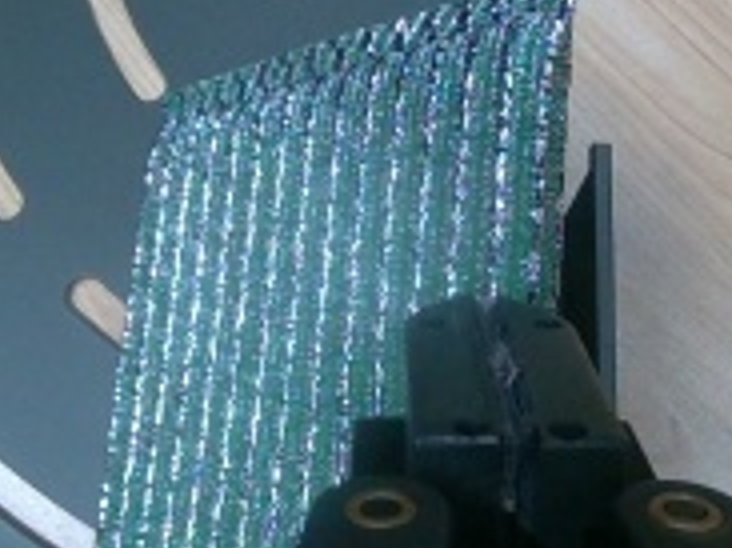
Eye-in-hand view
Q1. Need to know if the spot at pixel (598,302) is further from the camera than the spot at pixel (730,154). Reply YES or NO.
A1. NO

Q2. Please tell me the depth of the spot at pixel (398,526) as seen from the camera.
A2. 7.1 cm

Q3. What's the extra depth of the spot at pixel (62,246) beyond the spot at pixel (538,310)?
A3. 7.9 cm

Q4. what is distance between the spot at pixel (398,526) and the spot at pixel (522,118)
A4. 6.8 cm

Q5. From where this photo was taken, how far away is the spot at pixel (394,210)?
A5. 13.7 cm

